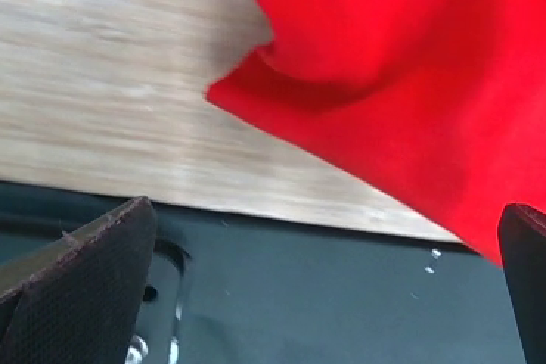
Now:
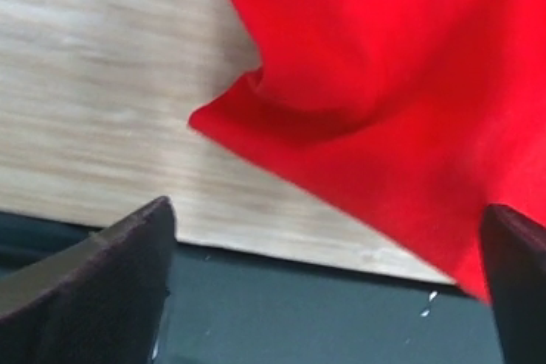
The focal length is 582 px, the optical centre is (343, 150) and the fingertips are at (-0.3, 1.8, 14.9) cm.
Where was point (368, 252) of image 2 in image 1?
[375, 213]
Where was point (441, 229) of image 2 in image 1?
[444, 190]
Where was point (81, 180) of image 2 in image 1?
[104, 153]
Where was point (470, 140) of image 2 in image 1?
[466, 105]
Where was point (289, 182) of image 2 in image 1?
[301, 149]
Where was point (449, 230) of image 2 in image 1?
[451, 189]
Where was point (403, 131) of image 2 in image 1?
[404, 98]
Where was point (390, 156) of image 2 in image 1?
[393, 121]
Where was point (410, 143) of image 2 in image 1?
[412, 109]
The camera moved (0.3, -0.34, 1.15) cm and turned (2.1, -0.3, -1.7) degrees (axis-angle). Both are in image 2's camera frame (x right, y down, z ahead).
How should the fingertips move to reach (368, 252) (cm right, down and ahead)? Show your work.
Same point in image 1: (375, 213)
Lens distortion: small
With the camera's turn undone = (375, 213) rotated by (-2.1, 0.3, 1.7) degrees = (376, 236)
Disparity in y = 236 - 252 = -16 px
Pixels from centre = 236 - 150 = 86 px
Depth = (focal length × move down - pixels from centre × move ahead) / disparity = (582 × (-0.34) - 86 × 1.15) / (-16) = (-197.88 - 98.9) / (-16) = -296.78 / (-16) = 18.5 cm
Right of the camera = (x - centre x) × depth / focal length = (368 - 343) × 18.5 / 582 = 0.8 cm
Down from the camera = (y - centre y) × depth / focal length = (252 - 150) × 18.5 / 582 = 3.2 cm
From the fingertips = (right, down, depth) - fingertips = (0.8, 3.2, 18.5) - (-0.3, 1.8, 14.9) = (1.1, 1.4, 3.6) cm
Between the fingers? no
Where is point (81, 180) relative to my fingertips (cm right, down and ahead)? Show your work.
Same point in image 1: (104, 153)
Lens distortion: small
With the camera's turn undone = (104, 153) rotated by (-2.1, 0.3, 1.7) degrees = (107, 167)
Disparity in x = 107 - 81 = 26 px
Pixels from centre = 107 - 343 = -236 px
Depth = (focal length × move right - pixels from centre × move ahead) / disparity = (582 × 0.3 - (-236) × 1.15) / 26 = (174.6 - (-271.4)) / 26 = 446 / 26 = 17.2 cm
Right of the camera = (x - centre x) × depth / focal length = (81 - 343) × 17.2 / 582 = -7.7 cm
Down from the camera = (y - centre y) × depth / focal length = (180 - 150) × 17.2 / 582 = 0.9 cm
From the fingertips = (right, down, depth) - fingertips = (-7.7, 0.9, 17.2) - (-0.3, 1.8, 14.9) = (-7.4, -0.9, 2.3) cm
Between the fingers? no
